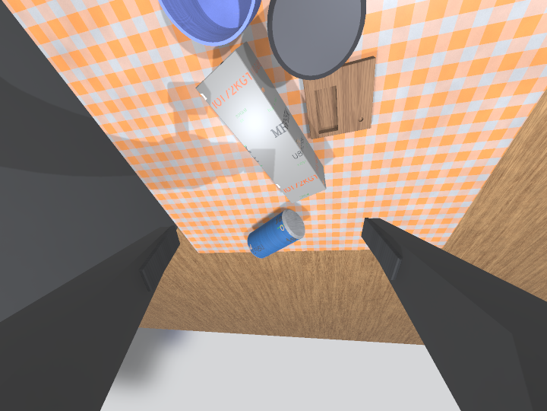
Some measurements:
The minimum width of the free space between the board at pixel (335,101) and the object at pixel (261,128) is 0.8 cm.
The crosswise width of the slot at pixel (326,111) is 2.7 cm.
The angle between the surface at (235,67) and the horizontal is 0 degrees.
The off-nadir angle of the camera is 45 degrees.
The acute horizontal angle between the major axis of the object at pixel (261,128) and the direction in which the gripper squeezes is 56 degrees.
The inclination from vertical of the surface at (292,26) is 90 degrees.
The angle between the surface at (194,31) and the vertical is 3 degrees.
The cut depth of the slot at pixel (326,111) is 1.1 cm.
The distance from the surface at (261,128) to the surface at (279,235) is 21.5 cm.
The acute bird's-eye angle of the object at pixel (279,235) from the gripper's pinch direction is 47 degrees.
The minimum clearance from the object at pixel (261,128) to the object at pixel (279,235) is 6.1 cm.
